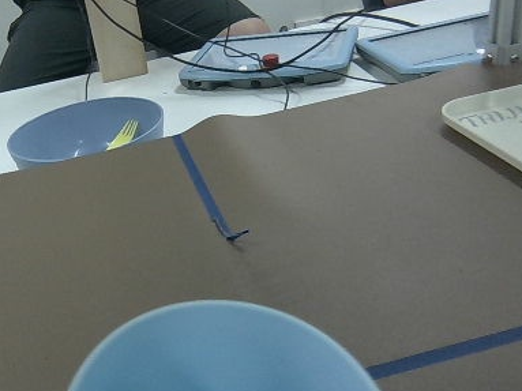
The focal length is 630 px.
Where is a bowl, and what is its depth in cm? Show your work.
Position in the image: (82, 128)
Endpoints: (7, 146), (162, 110)
Apparent span = √((162 - 7)² + (146 - 110)²) = 159 px
Real span ≈ 19.8 cm
Distance from the camera = focal length × real span / apparent span = 630 × 19.8 / 159 = 78.5 cm
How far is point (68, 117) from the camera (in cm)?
86.4
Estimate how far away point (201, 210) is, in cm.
54.7
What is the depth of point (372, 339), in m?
0.378
